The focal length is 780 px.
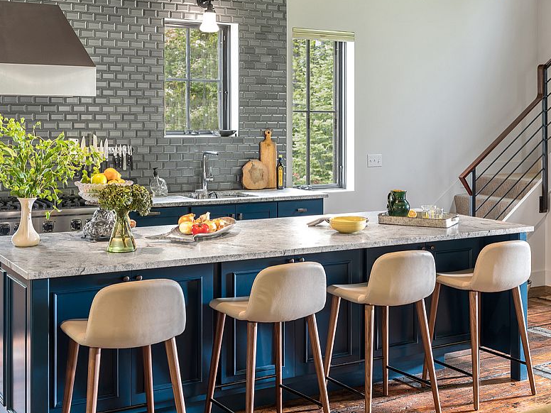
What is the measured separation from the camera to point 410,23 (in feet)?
24.8

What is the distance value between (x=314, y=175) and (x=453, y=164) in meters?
1.52

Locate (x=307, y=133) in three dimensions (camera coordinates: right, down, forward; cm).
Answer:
(31, -71, 747)

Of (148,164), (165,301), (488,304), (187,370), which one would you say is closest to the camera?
(165,301)

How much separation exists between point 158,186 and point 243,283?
253 centimetres

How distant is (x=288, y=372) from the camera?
4.16 m

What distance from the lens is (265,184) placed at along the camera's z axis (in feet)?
22.9

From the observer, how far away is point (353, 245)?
402cm

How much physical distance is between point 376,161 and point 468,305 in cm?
287

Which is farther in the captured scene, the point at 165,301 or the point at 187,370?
the point at 187,370

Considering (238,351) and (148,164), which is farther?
(148,164)

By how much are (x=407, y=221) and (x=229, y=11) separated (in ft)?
9.88

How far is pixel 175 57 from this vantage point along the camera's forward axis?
6.76 m

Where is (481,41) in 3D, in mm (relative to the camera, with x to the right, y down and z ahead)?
(2128, -1710, 7950)

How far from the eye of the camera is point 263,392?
13.9 ft

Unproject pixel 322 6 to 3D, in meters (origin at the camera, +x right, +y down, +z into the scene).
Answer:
(0.43, -1.85, 7.12)

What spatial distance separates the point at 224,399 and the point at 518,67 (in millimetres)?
5642

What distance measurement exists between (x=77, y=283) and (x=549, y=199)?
197 inches

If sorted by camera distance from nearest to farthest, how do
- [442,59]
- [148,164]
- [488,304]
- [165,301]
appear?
[165,301], [488,304], [148,164], [442,59]

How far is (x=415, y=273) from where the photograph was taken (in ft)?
12.7

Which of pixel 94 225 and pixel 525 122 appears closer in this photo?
pixel 94 225

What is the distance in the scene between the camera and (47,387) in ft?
10.9

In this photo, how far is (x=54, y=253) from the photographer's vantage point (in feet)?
12.1
